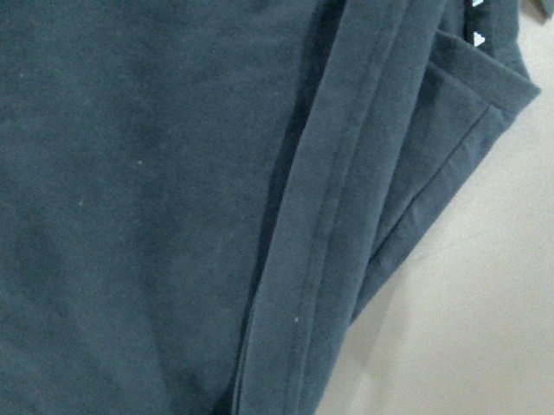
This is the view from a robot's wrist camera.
How much more remote from the camera is the surface at 524,174 than the surface at 240,40 in mm? Answer in JSON. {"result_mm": 30}
Give the depth of the surface at 183,169 relative to the camera. (in mm) Answer in JSON. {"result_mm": 153}
what depth is the surface at 24,240 at
(in mm) Answer in JSON. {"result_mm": 140}
How far is the surface at 219,110 from me, looking through this camera in mm? Answer in JSON. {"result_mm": 155}
What's the 3D distance the surface at 162,252 to the surface at 24,240 in mm? Answer in JSON. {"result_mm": 47}
How far off is the surface at 162,252 from whoever took this picture in mm? Answer in JSON. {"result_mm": 149}
Length of the straight line joining the surface at 219,110 and the surface at 524,174 in mm? Answer in JSON. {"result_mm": 143}
Could you estimate how far the surface at 109,339 is from the camera in mm? Answer in JSON. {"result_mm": 141}
